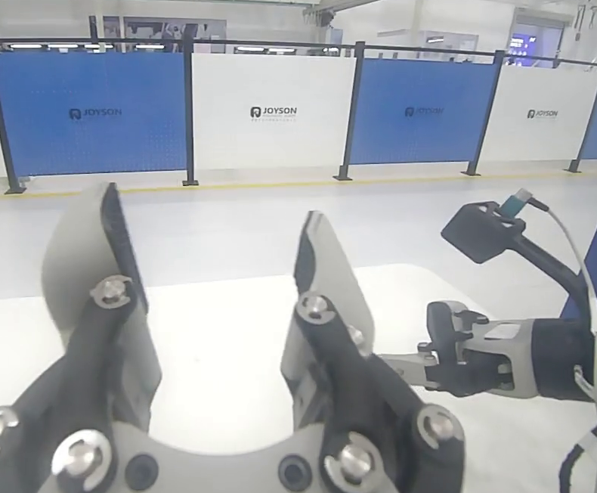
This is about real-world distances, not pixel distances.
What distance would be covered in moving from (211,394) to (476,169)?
14.301ft

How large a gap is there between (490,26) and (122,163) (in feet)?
16.512

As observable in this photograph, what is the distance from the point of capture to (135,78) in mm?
2675

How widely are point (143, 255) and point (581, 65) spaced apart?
4853 millimetres

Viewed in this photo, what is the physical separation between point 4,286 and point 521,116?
15.674ft

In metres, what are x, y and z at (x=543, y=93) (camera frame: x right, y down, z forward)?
(2.519, -1.577, 4.050)

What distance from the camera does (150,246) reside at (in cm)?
212.3

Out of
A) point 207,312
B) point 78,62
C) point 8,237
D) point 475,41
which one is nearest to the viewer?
point 207,312

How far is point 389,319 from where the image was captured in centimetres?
60.7

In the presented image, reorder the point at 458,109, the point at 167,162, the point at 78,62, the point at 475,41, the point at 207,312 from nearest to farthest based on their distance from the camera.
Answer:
the point at 207,312 < the point at 78,62 < the point at 167,162 < the point at 458,109 < the point at 475,41

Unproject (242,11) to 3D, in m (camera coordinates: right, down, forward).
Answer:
(-0.654, -2.880, 4.194)

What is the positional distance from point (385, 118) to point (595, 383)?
3538 millimetres

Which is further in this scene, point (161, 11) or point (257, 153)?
point (161, 11)

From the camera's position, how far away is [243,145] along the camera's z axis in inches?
127.81

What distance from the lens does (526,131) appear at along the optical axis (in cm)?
419.1

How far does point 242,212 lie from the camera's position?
9.007 ft

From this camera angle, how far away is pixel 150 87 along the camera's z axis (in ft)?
9.004

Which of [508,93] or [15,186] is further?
[508,93]

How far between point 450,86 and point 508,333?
3.848 meters

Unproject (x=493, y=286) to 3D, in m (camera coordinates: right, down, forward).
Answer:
(1.016, 0.210, 2.129)

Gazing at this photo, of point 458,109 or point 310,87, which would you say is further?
point 458,109

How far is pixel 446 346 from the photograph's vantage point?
1.175 ft

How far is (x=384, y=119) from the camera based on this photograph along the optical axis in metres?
3.522
